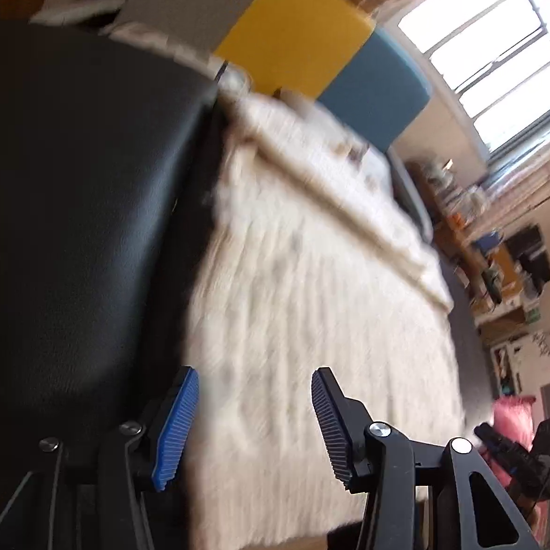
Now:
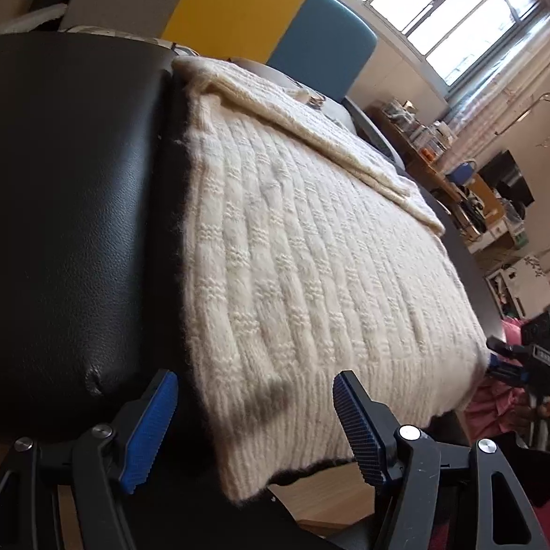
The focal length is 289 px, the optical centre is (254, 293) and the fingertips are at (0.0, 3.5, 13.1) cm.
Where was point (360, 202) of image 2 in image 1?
[372, 280]
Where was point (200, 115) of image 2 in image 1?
[232, 169]
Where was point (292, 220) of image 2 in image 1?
[296, 300]
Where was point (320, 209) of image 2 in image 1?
[328, 288]
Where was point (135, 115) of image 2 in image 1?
[164, 150]
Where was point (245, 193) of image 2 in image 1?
[257, 268]
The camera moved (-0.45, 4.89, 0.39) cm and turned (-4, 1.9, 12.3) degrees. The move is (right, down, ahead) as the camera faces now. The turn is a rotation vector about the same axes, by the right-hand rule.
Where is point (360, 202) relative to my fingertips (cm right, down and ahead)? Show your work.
Same point in image 1: (372, 280)
Lens distortion: too large to triangulate
Depth ≈ 31.9 cm
Right of the camera ≈ 12.7 cm
Down from the camera ≈ -10.9 cm
Offset = (right, down, depth) - fingertips = (12.7, -10.9, 31.9) - (0.0, 3.5, 13.1) = (12.7, -14.4, 18.8) cm
Between the fingers? no
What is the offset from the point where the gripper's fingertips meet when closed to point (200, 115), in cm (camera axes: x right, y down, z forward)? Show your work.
Same point in image 1: (232, 169)
Lens distortion: too large to triangulate
Depth ≈ 22.9 cm
Right of the camera ≈ -5.1 cm
Down from the camera ≈ -16.7 cm
Offset = (right, down, depth) - fingertips = (-5.1, -16.7, 22.9) - (0.0, 3.5, 13.1) = (-5.1, -20.2, 9.8) cm
Between the fingers? no
